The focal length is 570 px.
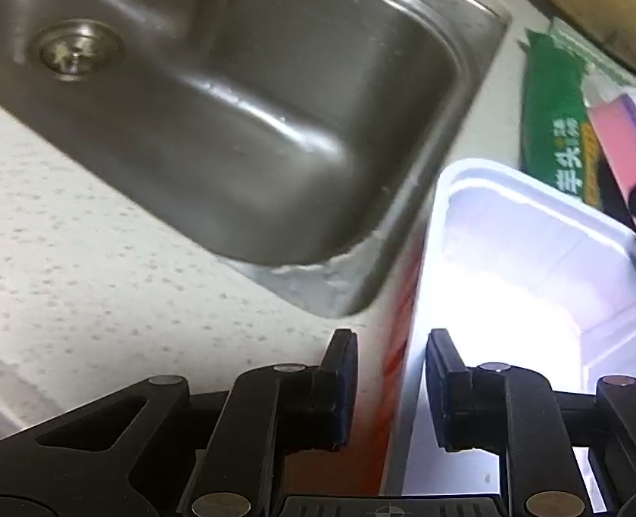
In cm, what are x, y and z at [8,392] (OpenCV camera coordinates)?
(-10.3, 4.6, 16.4)

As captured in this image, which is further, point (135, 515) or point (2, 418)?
point (2, 418)

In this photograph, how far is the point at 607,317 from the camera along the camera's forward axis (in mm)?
224

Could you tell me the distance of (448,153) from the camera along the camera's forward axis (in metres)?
0.311

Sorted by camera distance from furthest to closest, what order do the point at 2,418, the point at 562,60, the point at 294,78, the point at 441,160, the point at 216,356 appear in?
the point at 294,78, the point at 562,60, the point at 441,160, the point at 216,356, the point at 2,418

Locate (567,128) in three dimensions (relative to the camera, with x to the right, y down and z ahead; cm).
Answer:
(15.1, -7.8, 31.4)

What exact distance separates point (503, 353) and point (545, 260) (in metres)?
0.043

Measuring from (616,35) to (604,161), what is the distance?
0.242m

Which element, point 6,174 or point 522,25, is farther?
point 522,25

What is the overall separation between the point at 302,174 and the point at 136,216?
1.141 ft

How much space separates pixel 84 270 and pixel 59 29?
0.516 m

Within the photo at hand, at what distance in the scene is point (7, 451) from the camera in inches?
2.79

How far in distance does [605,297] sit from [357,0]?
0.364 m

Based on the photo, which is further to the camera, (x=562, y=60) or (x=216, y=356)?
(x=562, y=60)

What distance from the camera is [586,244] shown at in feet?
0.699

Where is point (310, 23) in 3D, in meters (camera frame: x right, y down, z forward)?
(-0.010, -0.220, 0.502)

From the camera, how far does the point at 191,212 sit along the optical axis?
0.522m

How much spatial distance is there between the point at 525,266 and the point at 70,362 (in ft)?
0.595

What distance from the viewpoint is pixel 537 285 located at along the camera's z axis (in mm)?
233

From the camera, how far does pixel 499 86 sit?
14.77 inches

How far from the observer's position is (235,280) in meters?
0.219

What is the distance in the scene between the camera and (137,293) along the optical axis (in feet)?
0.662

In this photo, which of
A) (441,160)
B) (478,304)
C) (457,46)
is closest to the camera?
(478,304)
